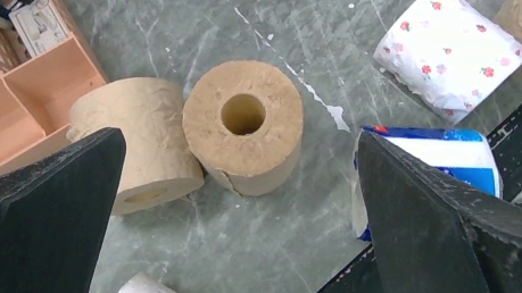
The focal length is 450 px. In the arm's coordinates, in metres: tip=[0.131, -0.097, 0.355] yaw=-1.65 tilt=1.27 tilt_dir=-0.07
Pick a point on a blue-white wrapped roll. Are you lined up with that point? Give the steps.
Blue-white wrapped roll: pixel (439, 151)
Going straight down, the gripper lands at: (266, 232)
Error right in the picture ≈ 0.153 m
Error up in the picture ≈ 0.060 m
Picture right, in the arm's axes = (cos(yaw), sin(yaw)) = (cos(-1.65), sin(-1.65)) = (-0.079, -0.997)
Picture up, in the arm's axes = (-sin(yaw), cos(yaw)) = (0.997, -0.079)
Move = error right × picture right + error up × picture up = 0.153 × (-0.079, -0.997) + 0.060 × (0.997, -0.079) = (0.048, -0.157) m
Goal = tip + move = (0.131, -0.097) + (0.048, -0.157) = (0.179, -0.254) m
Length of the move = √(0.048² + (-0.157)²) = 0.164 m
Lined up (within 0.02 m)? 0.164 ≥ 0.02, so no
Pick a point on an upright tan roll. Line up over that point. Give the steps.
Upright tan roll: pixel (241, 122)
Going straight down, the gripper lands at: (266, 232)
Error right in the picture ≈ -0.025 m
Error up in the picture ≈ 0.099 m
Picture right, in the arm's axes = (cos(yaw), sin(yaw)) = (cos(-1.65), sin(-1.65)) = (-0.079, -0.997)
Picture up, in the arm's axes = (-sin(yaw), cos(yaw)) = (0.997, -0.079)
Move = error right × picture right + error up × picture up = -0.025 × (-0.079, -0.997) + 0.099 × (0.997, -0.079) = (0.101, 0.017) m
Goal = tip + move = (0.131, -0.097) + (0.101, 0.017) = (0.232, -0.080) m
Length of the move = √(0.101² + 0.017²) = 0.102 m
Lined up before the move (within 0.02 m)? 0.102 ≥ 0.02, so no
